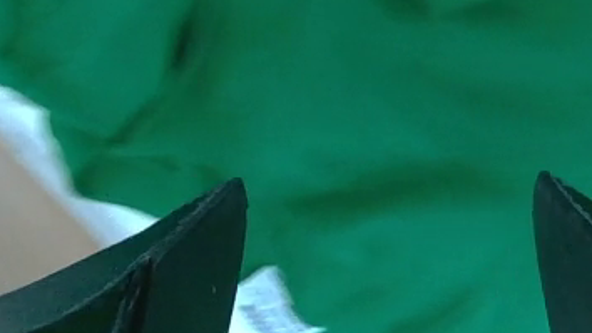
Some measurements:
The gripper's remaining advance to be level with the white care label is 0.9 inches.
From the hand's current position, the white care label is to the left.
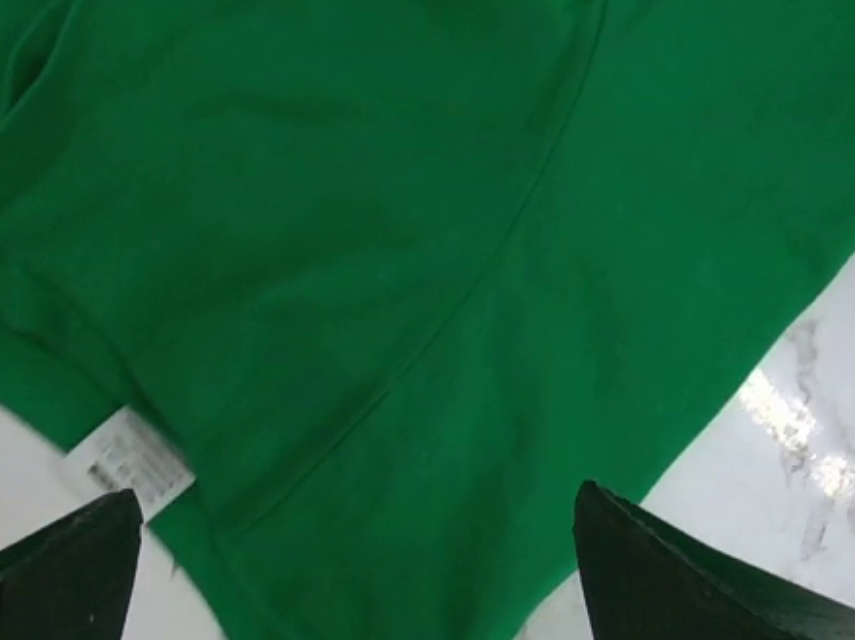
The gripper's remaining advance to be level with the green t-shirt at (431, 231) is 3.6 inches.
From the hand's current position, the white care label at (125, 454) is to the left.
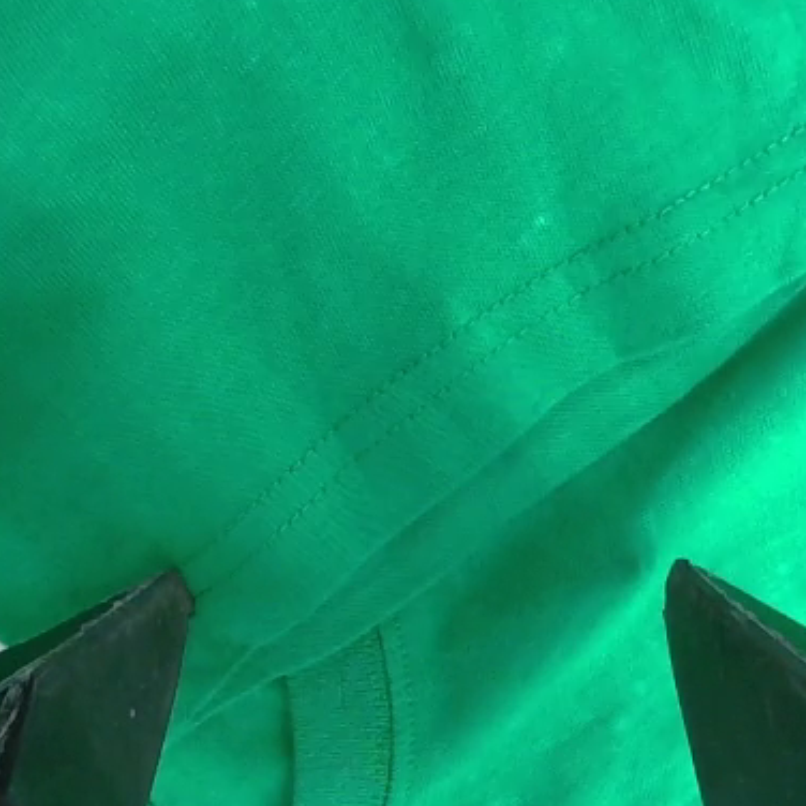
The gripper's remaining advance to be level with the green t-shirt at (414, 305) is 1.1 inches.
